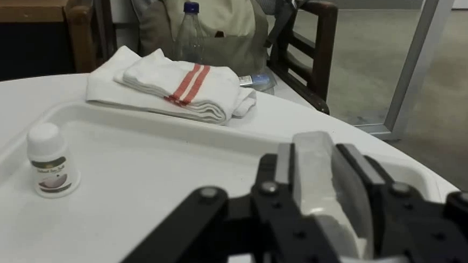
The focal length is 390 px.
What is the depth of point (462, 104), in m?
2.277
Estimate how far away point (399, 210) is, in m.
0.121
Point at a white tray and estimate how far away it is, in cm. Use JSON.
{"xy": [7, 255], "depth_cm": 34.4}
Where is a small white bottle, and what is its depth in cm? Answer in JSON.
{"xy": [55, 173], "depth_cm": 38.4}
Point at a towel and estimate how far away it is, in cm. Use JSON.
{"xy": [179, 89], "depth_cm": 51.3}
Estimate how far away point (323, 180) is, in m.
0.150
